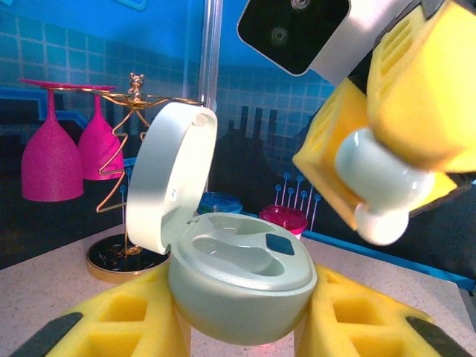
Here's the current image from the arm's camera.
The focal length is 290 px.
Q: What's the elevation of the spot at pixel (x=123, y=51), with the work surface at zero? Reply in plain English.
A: Measured up from the work surface, the spot at pixel (x=123, y=51) is at 387 millimetres.
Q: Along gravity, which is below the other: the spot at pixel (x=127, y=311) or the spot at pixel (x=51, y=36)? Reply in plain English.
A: Of the spot at pixel (x=127, y=311) and the spot at pixel (x=51, y=36), the spot at pixel (x=127, y=311) is lower.
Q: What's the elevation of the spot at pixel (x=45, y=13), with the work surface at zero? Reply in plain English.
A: The spot at pixel (x=45, y=13) is 413 millimetres above the work surface.
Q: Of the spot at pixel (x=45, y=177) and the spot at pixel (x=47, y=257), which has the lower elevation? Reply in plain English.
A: The one that's lower is the spot at pixel (x=47, y=257).
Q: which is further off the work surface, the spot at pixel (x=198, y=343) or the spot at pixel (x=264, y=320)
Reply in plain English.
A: Of the spot at pixel (x=198, y=343) and the spot at pixel (x=264, y=320), the spot at pixel (x=264, y=320) is higher.
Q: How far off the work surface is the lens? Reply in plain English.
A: The camera is 306 millimetres above the work surface.
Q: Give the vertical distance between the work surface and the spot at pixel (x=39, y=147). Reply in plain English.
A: Measured up from the work surface, the spot at pixel (x=39, y=147) is at 217 millimetres.
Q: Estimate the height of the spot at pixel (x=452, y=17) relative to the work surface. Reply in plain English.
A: Measured up from the work surface, the spot at pixel (x=452, y=17) is at 329 millimetres.
